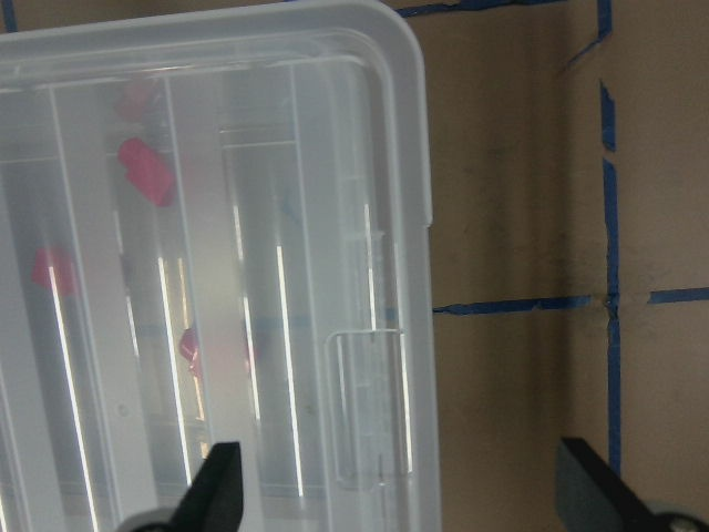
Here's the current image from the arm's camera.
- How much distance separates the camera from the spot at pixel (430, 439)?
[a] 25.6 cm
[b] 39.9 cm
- a
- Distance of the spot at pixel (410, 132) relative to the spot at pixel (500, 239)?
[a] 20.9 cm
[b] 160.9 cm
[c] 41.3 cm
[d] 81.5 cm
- a
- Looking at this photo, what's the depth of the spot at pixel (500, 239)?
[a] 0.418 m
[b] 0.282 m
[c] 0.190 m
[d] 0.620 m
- a
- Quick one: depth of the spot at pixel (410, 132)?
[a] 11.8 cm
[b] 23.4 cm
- b
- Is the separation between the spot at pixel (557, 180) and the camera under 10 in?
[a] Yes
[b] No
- b
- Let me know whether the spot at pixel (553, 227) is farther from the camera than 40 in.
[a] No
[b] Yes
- a
